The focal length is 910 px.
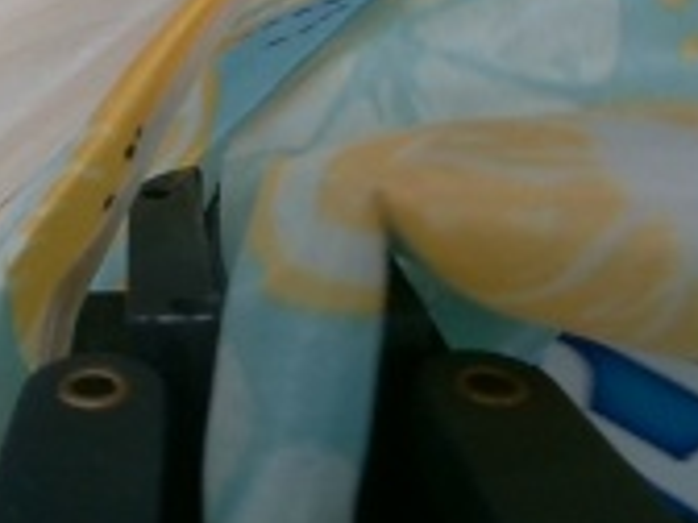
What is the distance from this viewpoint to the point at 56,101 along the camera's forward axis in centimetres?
18.8

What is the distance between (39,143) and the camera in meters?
0.18

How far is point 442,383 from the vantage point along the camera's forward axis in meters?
0.08

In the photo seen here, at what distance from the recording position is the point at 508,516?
6.2cm

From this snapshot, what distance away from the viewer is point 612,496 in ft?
0.22

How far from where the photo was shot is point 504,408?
76mm

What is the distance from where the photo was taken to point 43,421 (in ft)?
0.22

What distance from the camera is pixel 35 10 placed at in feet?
0.64

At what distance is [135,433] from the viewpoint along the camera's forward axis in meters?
0.07
